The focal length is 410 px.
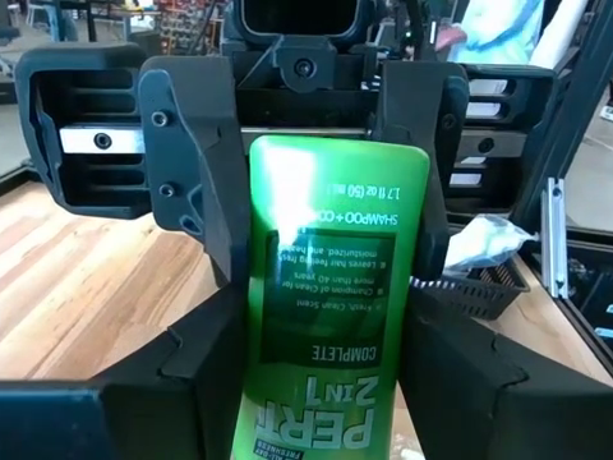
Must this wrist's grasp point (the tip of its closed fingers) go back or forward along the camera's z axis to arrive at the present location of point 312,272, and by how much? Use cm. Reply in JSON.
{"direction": "back", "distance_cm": 2.2}

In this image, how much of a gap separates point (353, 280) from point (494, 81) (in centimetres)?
11.5

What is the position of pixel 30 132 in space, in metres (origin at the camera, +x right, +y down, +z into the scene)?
(-0.098, -0.035, 0.139)

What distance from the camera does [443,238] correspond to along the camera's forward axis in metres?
0.105

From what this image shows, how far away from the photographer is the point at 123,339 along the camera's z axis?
1.152 ft

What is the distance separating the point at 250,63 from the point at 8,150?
11.479ft

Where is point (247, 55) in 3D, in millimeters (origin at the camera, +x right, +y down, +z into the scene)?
(-23, -68, 161)

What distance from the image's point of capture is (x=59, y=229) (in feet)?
1.612

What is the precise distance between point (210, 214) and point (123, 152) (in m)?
0.069

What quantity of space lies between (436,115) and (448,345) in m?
0.086

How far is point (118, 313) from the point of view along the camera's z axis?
37.7 cm

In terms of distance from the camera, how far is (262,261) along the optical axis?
8.9 cm

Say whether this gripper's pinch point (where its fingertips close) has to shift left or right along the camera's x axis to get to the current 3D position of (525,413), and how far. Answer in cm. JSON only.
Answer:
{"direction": "right", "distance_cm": 2.6}

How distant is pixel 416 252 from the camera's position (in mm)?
105

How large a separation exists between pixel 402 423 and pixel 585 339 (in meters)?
0.247

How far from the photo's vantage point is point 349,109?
0.164m

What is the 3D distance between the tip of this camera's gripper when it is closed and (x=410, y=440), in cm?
24.6

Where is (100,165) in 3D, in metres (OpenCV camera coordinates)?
(-0.081, -0.025, 0.157)

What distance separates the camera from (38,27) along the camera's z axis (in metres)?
4.633

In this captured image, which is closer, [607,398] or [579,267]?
[607,398]

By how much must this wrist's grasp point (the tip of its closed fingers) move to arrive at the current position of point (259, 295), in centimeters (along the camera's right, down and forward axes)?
(-1.3, -0.6, -2.0)

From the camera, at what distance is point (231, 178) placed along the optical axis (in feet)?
0.340

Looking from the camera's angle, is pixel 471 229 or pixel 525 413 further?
pixel 471 229

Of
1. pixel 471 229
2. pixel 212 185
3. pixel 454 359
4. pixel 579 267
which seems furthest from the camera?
pixel 579 267

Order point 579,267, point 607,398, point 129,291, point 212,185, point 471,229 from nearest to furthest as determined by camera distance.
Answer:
1. point 607,398
2. point 212,185
3. point 129,291
4. point 471,229
5. point 579,267

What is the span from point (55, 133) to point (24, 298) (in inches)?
12.29

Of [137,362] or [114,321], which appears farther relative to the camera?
[114,321]
